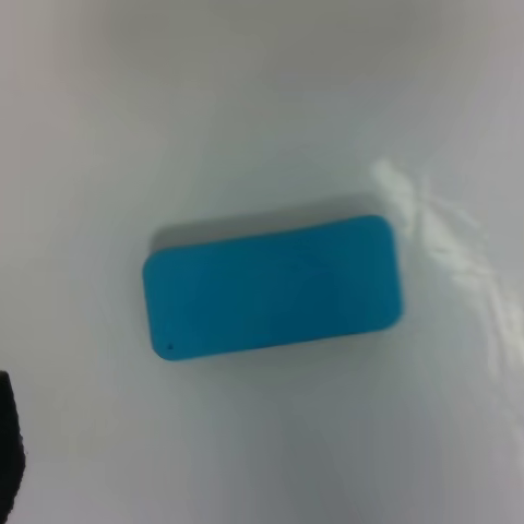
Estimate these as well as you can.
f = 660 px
vertical offset of the whiteboard @ (97, 126) from the tool axis in the gripper's own frame? Reply in plain English. Measured in the wrist cam image, the whiteboard @ (97, 126)'s vertical distance from the end effector's aim line is 0.021 m up.
how far in front of the tool tip is the whiteboard @ (97, 126), along the approach
Reply in plain English. The forward distance from the fingertips along the gripper's pointing direction to the whiteboard @ (97, 126) is 0.187 m.
How far do I shift left or right to line up with the whiteboard @ (97, 126)? Reply in plain English. Lining my fingers up with the whiteboard @ (97, 126) takes a sideways move of 0.081 m to the left.
